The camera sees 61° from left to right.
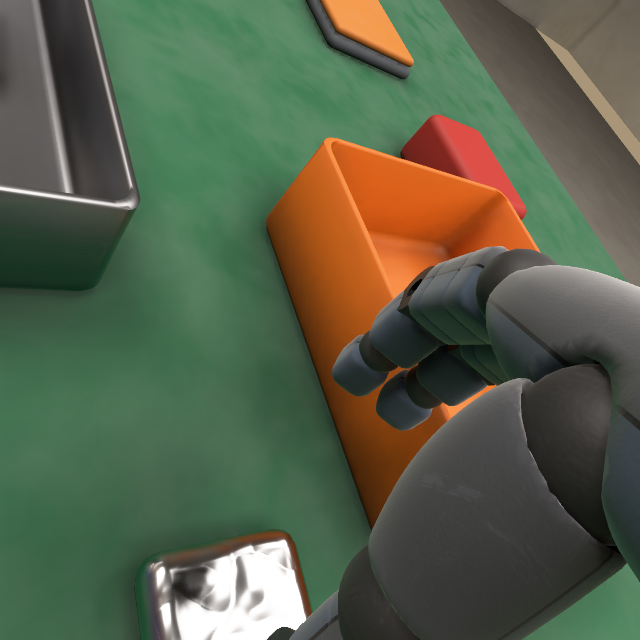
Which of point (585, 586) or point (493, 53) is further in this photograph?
point (493, 53)

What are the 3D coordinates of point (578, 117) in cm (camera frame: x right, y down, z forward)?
(246.4, -193.0, 522.3)

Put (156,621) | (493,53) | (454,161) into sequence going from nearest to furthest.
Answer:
(156,621)
(454,161)
(493,53)

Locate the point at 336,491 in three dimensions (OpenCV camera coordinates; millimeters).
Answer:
(7, 70, 223)

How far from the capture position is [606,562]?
66 mm

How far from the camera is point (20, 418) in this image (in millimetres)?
170

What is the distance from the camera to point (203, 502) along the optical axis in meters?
0.189

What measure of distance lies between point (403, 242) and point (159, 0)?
22.1 cm

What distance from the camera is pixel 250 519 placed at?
196mm

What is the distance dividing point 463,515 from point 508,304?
0.133ft

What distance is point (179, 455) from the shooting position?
0.193 meters

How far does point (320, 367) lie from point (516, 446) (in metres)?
0.180

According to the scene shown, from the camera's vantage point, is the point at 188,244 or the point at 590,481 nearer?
the point at 590,481

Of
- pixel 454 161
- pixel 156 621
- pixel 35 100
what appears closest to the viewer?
pixel 156 621

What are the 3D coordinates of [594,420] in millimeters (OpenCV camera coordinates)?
(32, 12, 64)

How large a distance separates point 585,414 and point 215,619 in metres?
0.132

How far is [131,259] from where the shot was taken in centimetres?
22.8

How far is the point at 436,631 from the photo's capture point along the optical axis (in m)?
0.074

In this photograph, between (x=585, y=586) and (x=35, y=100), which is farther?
(x=35, y=100)

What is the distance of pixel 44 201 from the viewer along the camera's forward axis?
0.160 metres

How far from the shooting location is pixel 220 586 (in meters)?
0.161

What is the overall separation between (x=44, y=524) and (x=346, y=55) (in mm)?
446

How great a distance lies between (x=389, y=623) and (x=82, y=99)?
220mm
